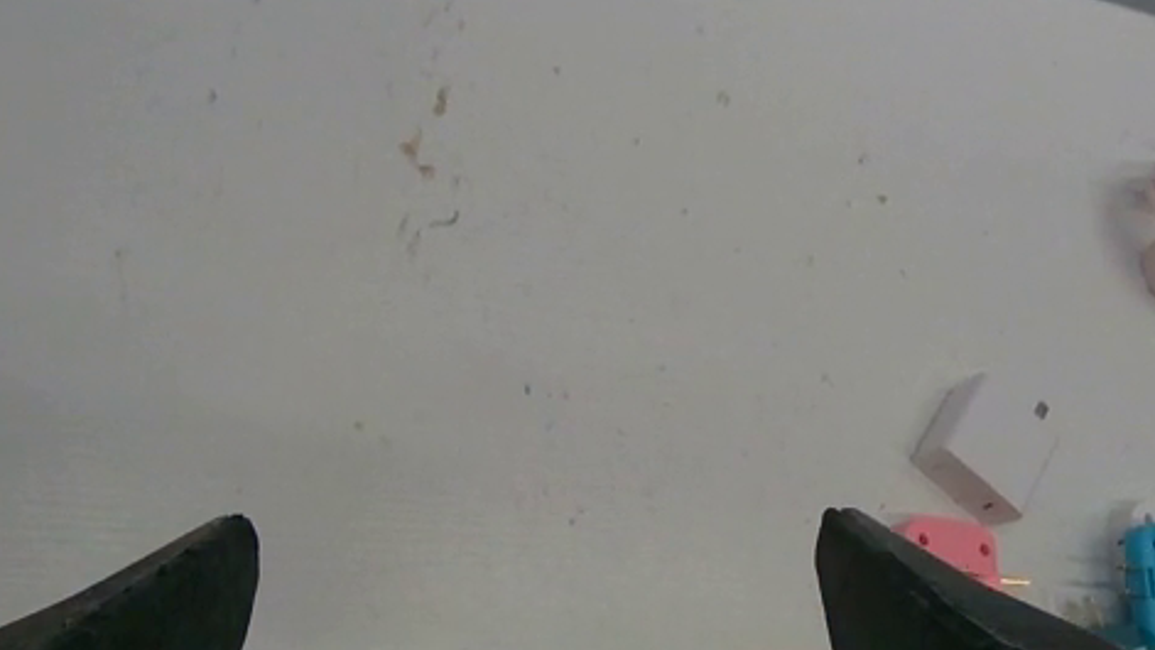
How wide should I open the fingers to get around the white adapter @ [987, 442]? Answer in a sentence.
A gripper closing on the white adapter @ [987, 442] needs an opening of about 58mm.
